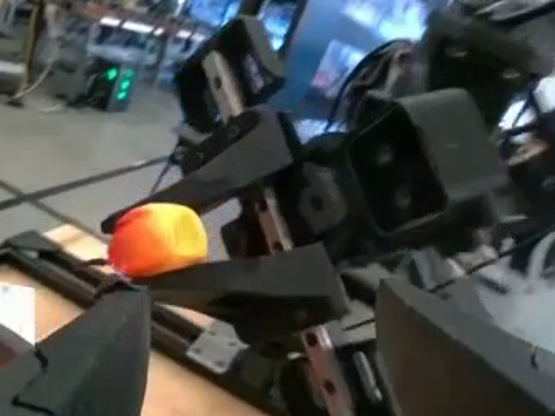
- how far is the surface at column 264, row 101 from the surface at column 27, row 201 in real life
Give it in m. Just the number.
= 2.81
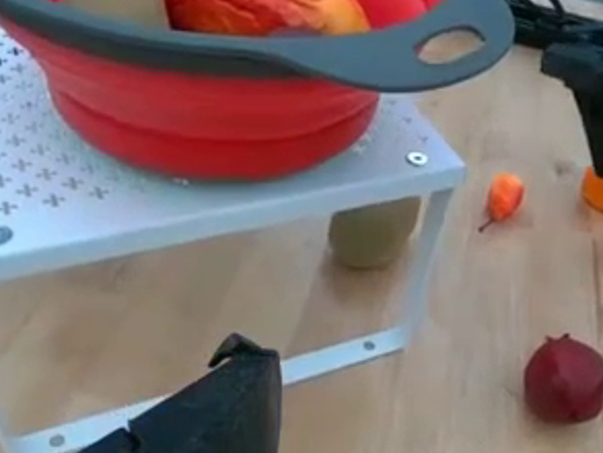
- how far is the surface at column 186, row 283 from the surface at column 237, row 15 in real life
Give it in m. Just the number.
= 0.18
